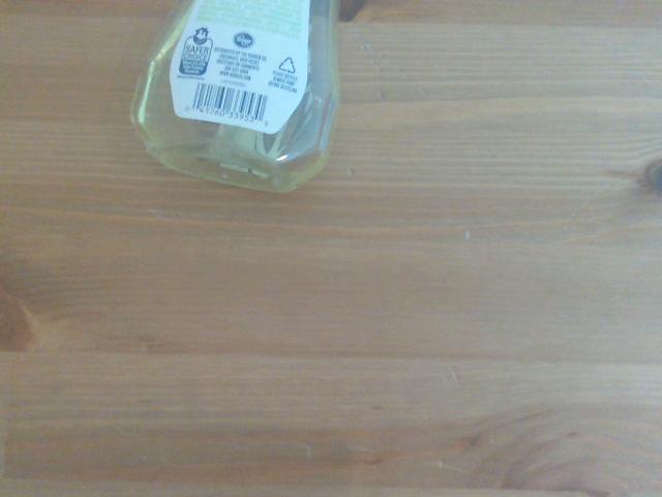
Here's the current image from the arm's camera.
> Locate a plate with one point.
Not in this picture
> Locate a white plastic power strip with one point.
Not found
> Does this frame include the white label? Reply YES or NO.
YES
